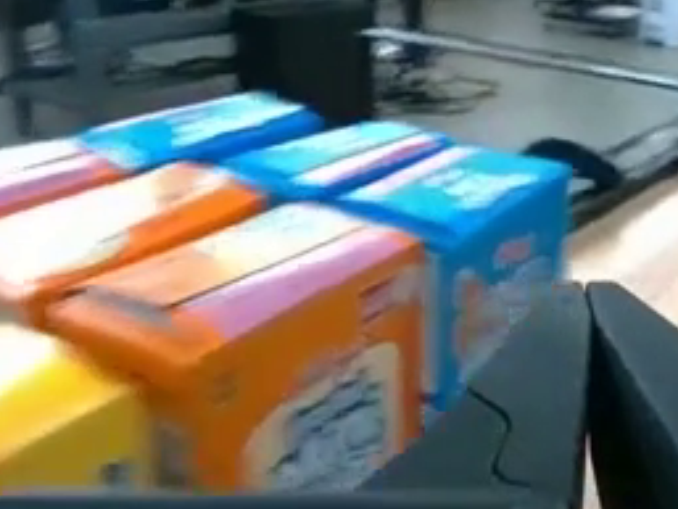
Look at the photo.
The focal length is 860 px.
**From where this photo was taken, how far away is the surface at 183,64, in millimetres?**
4238 mm

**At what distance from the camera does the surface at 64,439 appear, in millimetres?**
150 mm

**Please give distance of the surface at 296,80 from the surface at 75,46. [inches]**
35 in

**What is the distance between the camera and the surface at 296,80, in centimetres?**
380 cm

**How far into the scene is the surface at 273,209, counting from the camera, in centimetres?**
24 cm

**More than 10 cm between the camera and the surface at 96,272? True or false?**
true

